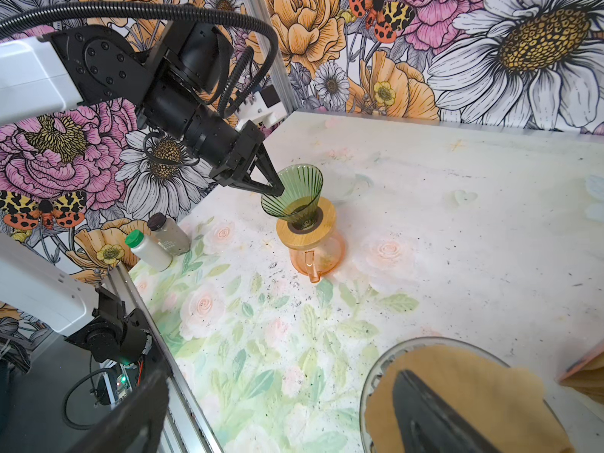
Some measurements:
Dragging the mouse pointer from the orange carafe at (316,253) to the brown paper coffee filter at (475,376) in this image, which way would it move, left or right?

right

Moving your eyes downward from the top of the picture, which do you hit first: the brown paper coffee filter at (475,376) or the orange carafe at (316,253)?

the orange carafe

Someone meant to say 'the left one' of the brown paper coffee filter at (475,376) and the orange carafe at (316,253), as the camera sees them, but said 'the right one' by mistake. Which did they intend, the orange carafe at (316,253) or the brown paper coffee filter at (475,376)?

the orange carafe

